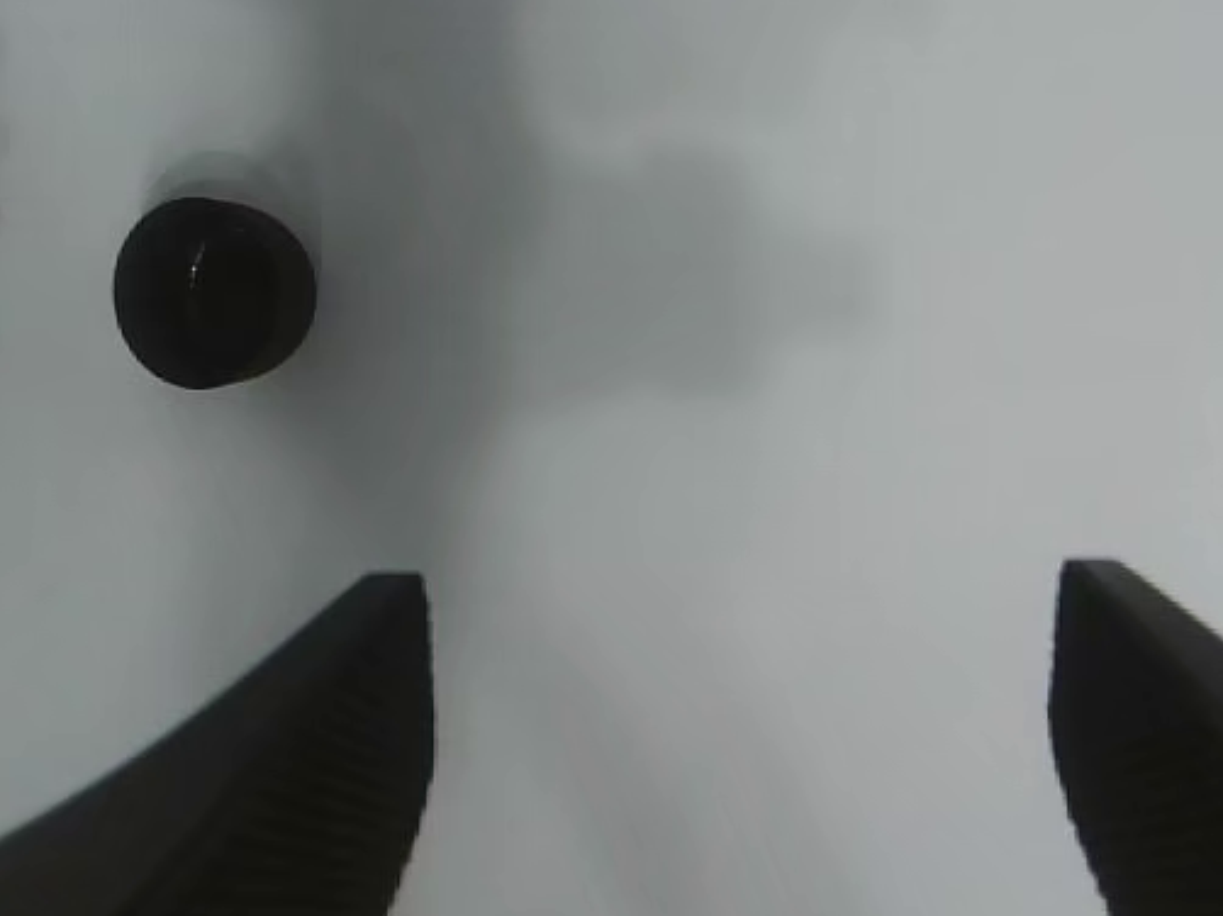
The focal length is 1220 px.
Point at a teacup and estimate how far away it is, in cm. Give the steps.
Location: (215, 293)
Endpoints: (215, 200), (215, 388)
Apparent size = 388 - 200 = 188 px
Real size ≈ 5.0 cm
Distance from the camera = focal length * real size / apparent size = 1220 * 5.0 / 188 = 32.4 cm
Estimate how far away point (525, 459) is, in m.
0.34
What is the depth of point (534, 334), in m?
0.34
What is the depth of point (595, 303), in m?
0.34
